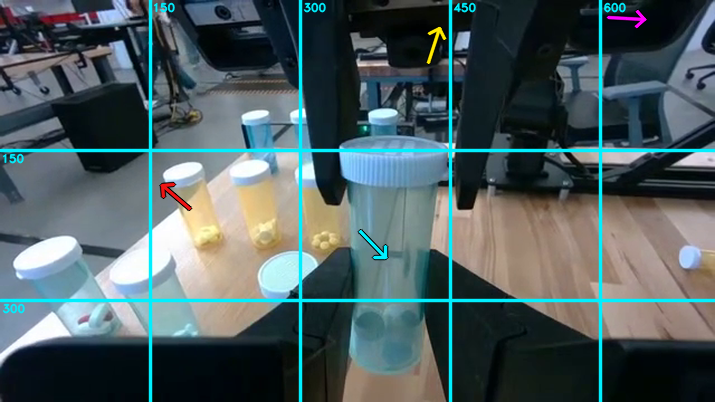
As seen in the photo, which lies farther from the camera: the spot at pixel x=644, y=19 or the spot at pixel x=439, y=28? The spot at pixel x=439, y=28.
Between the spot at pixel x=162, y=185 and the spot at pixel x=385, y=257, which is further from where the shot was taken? The spot at pixel x=162, y=185.
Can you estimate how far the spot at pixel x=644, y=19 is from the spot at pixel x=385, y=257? 11.0 cm.
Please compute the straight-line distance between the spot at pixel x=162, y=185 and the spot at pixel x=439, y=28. 272.5 cm.
